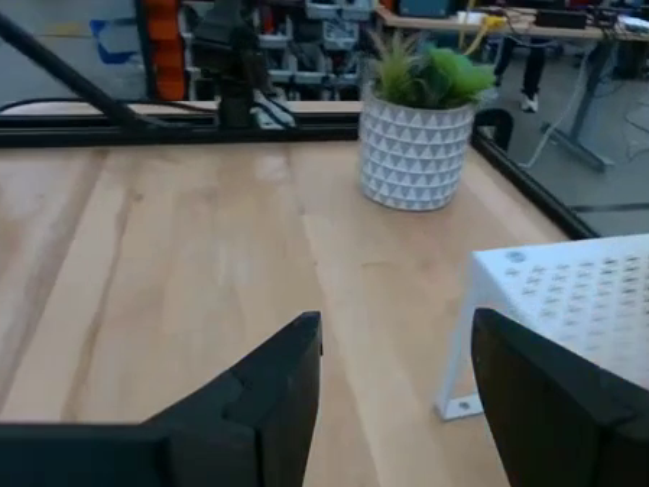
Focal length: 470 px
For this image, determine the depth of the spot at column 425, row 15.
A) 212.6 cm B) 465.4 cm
A) 212.6 cm

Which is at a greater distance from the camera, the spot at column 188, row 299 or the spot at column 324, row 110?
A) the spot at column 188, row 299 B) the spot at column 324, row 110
B) the spot at column 324, row 110

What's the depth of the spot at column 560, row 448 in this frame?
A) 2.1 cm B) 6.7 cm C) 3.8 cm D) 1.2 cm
B) 6.7 cm

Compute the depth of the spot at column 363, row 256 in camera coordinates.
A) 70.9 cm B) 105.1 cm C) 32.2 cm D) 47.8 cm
D) 47.8 cm

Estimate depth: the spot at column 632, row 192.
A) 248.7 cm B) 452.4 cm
A) 248.7 cm

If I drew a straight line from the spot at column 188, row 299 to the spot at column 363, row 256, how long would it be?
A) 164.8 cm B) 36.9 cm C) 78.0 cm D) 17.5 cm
D) 17.5 cm

